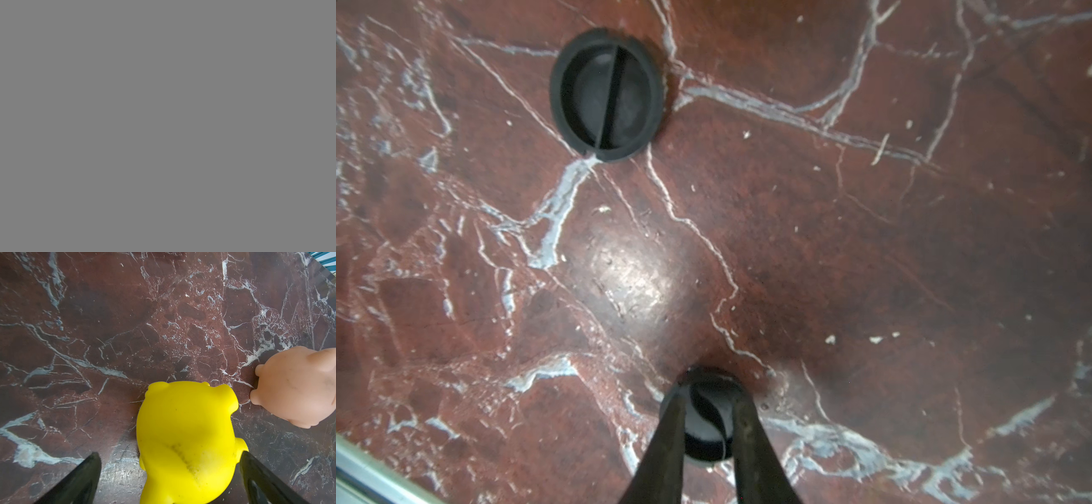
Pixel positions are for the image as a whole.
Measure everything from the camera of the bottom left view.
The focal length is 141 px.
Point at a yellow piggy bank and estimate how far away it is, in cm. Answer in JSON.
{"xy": [186, 426], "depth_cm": 11.8}
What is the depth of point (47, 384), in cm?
15.4
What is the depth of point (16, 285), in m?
0.147
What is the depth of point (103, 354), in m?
0.177
